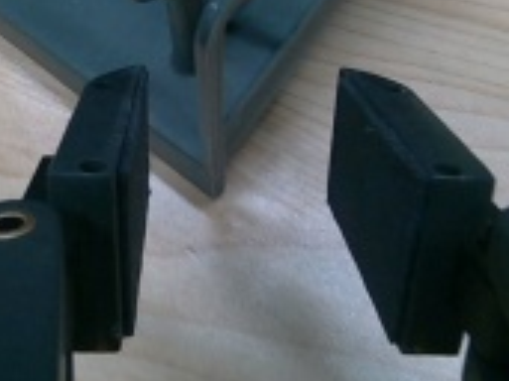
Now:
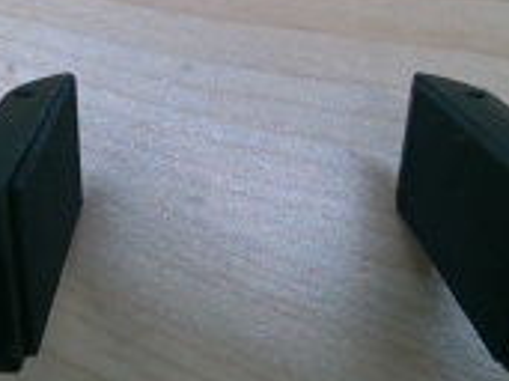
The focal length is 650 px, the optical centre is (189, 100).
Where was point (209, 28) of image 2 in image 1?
out of view
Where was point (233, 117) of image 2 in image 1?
out of view
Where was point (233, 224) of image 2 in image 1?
out of view
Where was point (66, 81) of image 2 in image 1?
on the gripper
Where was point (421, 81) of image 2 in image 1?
on the gripper
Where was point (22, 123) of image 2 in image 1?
on the gripper
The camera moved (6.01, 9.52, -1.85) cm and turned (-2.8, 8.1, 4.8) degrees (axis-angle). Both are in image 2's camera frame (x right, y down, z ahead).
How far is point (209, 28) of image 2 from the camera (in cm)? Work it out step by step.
In image 1: out of view, so can't triangulate
Estimated depth ≈ 12.7 cm
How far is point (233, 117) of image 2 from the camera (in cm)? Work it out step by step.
In image 1: out of view, so can't triangulate
Estimated depth ≈ 11.7 cm
